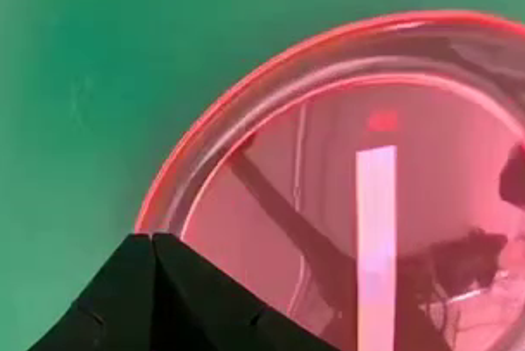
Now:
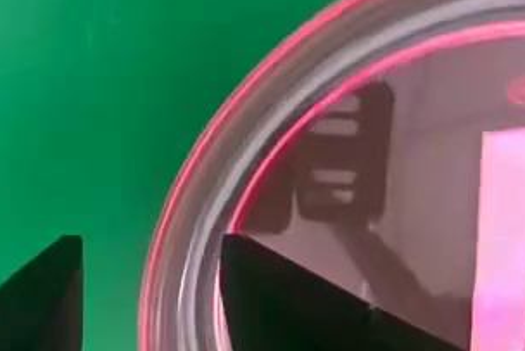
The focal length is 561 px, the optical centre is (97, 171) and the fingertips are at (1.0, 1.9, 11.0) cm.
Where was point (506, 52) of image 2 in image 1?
[365, 96]
